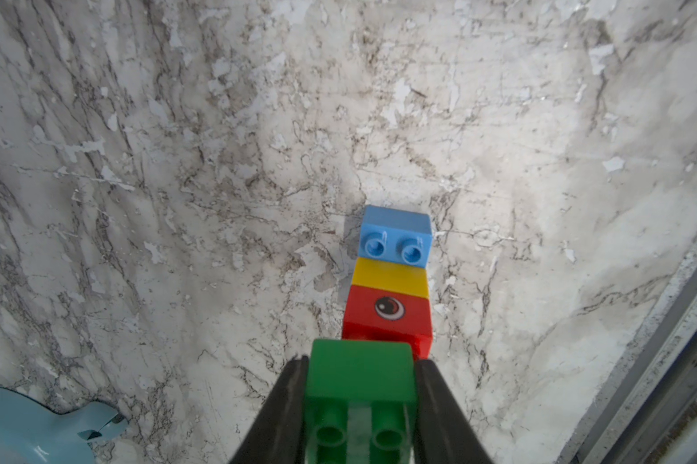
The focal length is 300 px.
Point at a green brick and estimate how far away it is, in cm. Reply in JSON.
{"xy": [360, 383], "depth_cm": 6.8}
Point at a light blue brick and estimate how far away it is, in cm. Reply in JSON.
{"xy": [395, 237], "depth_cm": 13.0}
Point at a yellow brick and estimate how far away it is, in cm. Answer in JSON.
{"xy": [378, 274], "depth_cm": 12.3}
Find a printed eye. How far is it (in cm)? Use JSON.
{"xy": [390, 307], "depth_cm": 10.7}
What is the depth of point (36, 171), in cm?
17.2
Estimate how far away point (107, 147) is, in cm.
15.9
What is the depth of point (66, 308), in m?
0.216
